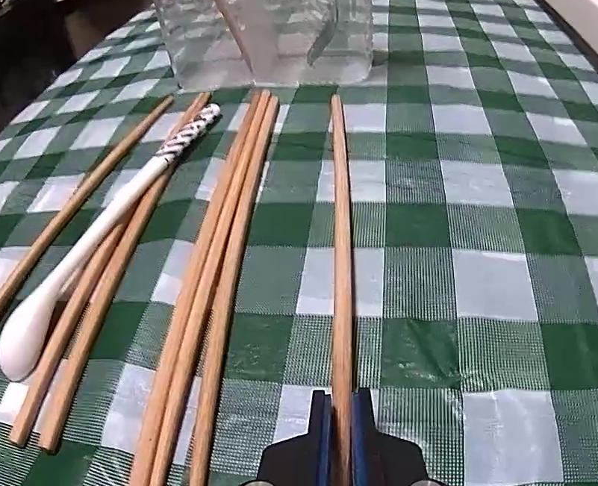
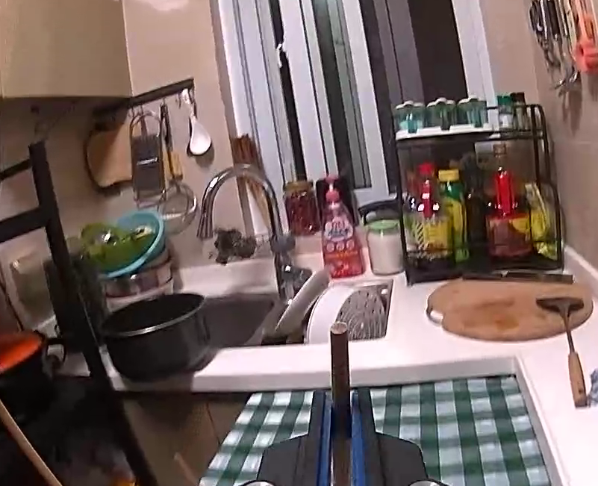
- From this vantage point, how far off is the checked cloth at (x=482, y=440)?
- 22.4in
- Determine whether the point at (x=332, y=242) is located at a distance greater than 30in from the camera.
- yes
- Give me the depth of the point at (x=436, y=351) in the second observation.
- 30.1in
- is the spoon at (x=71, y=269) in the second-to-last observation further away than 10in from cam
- no
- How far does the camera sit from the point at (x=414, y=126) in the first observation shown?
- 9.5in
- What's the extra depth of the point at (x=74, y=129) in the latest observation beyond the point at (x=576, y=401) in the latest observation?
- 33.8in
